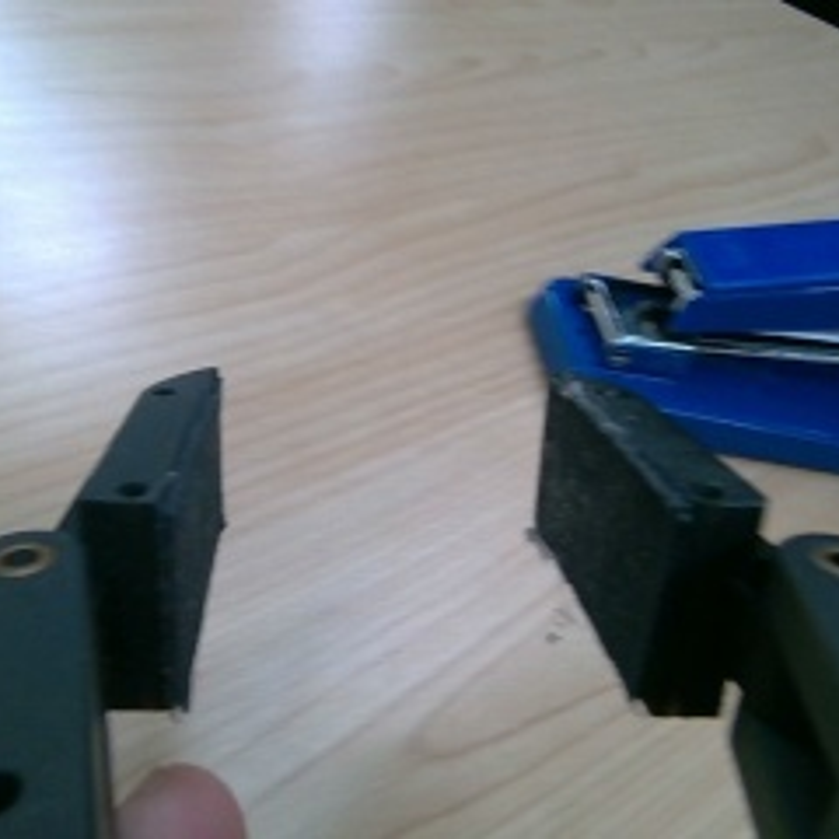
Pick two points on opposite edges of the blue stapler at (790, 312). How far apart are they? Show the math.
Actual span ≈ 5.7 cm
Opposite edges: (790, 225), (790, 463)
Span in the image = 463 - 225 = 238 px
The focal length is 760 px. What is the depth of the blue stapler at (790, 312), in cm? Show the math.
Depth = focal length * actual span / span in the image = 760 * 5.7 / 238 = 18.2 cm
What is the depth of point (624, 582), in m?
0.08
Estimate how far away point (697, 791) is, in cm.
12.7
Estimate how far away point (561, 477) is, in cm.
9.8
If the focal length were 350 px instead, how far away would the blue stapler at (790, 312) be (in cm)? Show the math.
Depth = focal length * actual span / span in the image = 350 * 5.7 / 238 = 8.4 cm
